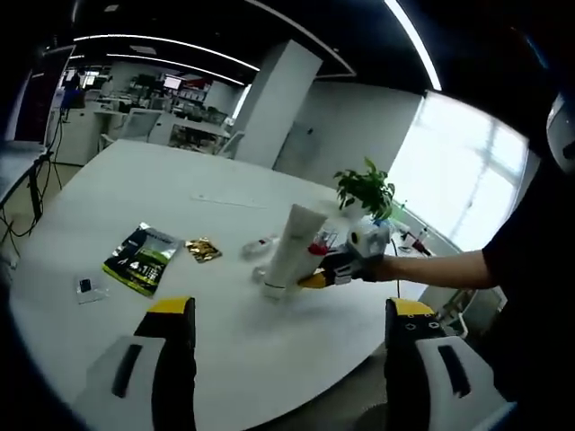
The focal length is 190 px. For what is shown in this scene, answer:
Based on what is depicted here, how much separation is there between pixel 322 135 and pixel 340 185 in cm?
249.8

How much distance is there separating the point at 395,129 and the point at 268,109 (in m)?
1.970

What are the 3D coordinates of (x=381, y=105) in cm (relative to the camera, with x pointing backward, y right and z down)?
(-242.8, 145.0, -176.5)

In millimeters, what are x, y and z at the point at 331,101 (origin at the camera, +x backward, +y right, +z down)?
(-3163, 796, -2207)

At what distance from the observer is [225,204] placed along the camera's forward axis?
597 millimetres

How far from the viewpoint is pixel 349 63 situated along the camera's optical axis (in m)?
2.413

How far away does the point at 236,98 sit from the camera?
4.971 m

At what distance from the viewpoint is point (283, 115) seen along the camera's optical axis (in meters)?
2.825

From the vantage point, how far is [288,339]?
0.269 m

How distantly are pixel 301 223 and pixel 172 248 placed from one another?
0.264 meters

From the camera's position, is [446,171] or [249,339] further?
[446,171]

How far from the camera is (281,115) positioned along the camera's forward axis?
2.813m

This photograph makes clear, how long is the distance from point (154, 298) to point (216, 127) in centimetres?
321.9

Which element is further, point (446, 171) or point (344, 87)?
point (344, 87)

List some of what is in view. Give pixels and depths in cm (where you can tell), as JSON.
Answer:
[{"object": "white table", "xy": [180, 189], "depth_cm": 54.8}, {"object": "gold sachet", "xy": [202, 249], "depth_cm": 37.1}, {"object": "tall white tube", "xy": [292, 244], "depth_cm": 29.4}, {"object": "green-black sachet", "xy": [139, 259], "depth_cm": 25.8}, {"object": "small white bottle", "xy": [260, 245], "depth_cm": 43.4}, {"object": "small clear packet", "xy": [85, 287]}]

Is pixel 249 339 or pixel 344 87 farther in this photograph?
pixel 344 87

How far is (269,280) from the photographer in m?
0.325

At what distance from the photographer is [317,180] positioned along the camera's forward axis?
10.770ft
